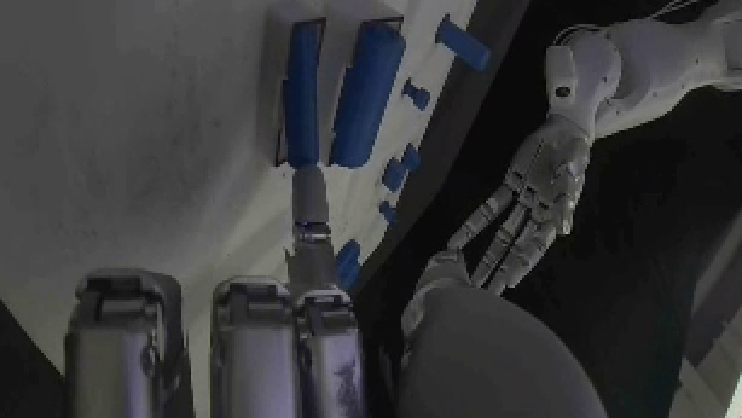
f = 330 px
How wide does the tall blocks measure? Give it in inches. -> 1 inch
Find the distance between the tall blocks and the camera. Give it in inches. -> 6 inches
